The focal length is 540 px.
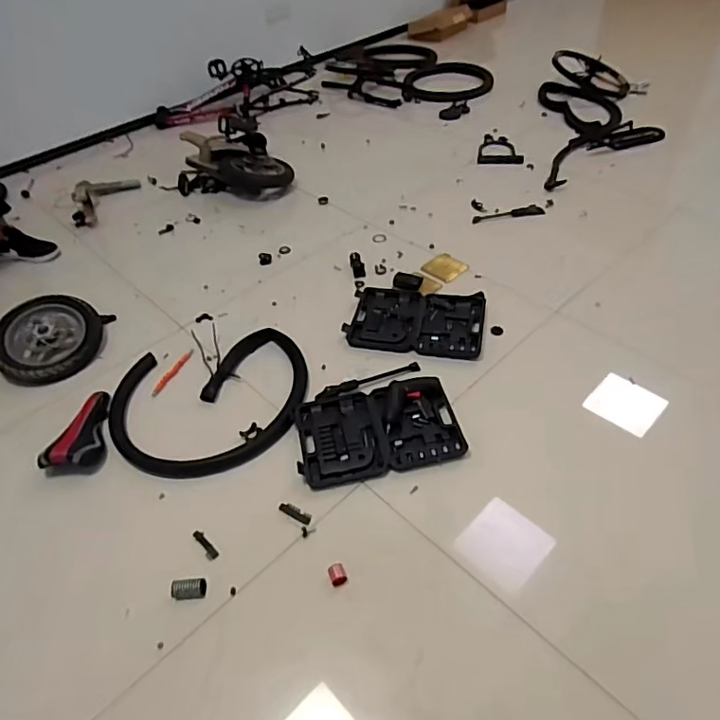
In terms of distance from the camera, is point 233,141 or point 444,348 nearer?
point 444,348

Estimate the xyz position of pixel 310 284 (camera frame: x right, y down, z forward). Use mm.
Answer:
(-159, -241, 1720)

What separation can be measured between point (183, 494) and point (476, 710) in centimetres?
73.1

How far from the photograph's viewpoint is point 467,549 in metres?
1.072

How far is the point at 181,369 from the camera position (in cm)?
147.6

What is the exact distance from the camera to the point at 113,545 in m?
1.130

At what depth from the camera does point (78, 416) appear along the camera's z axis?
132.9 centimetres

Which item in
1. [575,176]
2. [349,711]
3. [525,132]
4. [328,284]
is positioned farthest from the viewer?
[525,132]

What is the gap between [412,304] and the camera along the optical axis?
1597 mm

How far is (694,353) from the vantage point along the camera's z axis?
1.341 metres

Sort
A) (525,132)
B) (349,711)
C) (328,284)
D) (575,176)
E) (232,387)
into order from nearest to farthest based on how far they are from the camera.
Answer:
(349,711) < (232,387) < (328,284) < (575,176) < (525,132)

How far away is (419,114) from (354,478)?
197.9 cm

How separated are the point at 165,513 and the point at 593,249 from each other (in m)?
1.443

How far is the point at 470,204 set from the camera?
1.970m

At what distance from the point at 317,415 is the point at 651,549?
0.767m

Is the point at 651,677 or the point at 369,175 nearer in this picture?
the point at 651,677

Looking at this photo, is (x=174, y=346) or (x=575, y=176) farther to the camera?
(x=575, y=176)

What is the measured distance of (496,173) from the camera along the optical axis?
81.96 inches

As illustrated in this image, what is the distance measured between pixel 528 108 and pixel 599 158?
1.717ft

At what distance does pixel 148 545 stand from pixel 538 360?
1032 millimetres

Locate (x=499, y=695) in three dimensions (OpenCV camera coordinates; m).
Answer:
(0.226, 0.544, 0.869)

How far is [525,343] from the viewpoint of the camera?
4.807 ft

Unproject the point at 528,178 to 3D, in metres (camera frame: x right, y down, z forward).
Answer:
(0.642, -0.692, 2.049)
